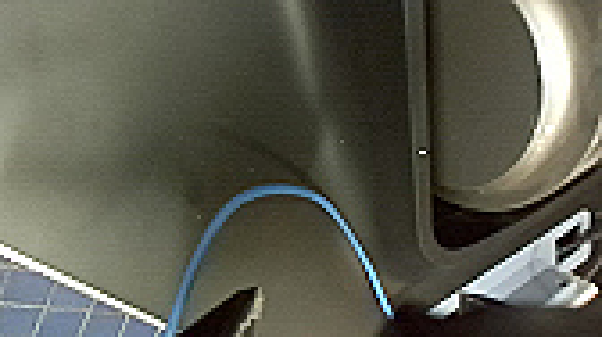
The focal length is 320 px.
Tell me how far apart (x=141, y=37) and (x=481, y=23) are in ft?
0.42

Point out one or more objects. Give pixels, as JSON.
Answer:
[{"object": "blue cable", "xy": [284, 191]}]

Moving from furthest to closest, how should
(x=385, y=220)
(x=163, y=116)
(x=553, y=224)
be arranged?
(x=553, y=224) → (x=385, y=220) → (x=163, y=116)

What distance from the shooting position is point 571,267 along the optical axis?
0.29 metres

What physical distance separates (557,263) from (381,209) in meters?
0.21

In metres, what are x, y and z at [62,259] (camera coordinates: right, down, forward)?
(-0.093, 0.033, 0.127)

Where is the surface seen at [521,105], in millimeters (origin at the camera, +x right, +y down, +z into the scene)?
(79, -25, 112)

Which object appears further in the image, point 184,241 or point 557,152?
point 184,241

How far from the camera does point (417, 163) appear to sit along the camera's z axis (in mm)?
151

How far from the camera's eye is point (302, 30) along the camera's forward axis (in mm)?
150

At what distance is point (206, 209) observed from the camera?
0.487 ft

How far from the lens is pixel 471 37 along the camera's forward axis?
12.0 centimetres

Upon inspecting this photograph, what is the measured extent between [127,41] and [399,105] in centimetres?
11.5

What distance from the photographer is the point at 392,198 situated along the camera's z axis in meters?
0.17

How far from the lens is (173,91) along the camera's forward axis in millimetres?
134

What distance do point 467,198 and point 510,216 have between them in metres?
0.08

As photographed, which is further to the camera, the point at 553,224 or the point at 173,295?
the point at 553,224

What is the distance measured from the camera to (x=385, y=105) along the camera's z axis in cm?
14.8
